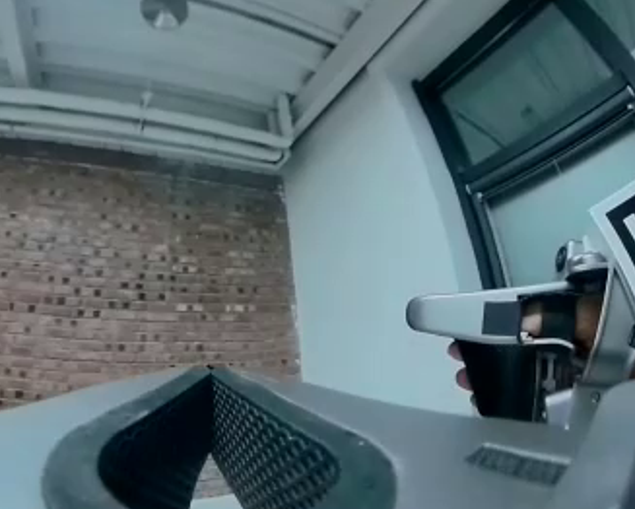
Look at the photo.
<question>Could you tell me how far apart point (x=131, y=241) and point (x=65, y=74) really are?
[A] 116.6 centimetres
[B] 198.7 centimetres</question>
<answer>A</answer>
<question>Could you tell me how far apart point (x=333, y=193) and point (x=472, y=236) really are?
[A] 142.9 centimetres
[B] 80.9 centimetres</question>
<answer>B</answer>
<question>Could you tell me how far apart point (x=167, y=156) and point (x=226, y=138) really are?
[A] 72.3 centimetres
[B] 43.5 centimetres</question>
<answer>B</answer>
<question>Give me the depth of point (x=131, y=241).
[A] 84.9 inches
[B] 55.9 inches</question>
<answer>B</answer>
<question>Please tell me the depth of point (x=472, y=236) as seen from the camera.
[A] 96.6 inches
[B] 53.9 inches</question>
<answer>B</answer>
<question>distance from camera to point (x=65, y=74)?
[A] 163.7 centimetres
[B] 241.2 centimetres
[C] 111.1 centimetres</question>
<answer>C</answer>
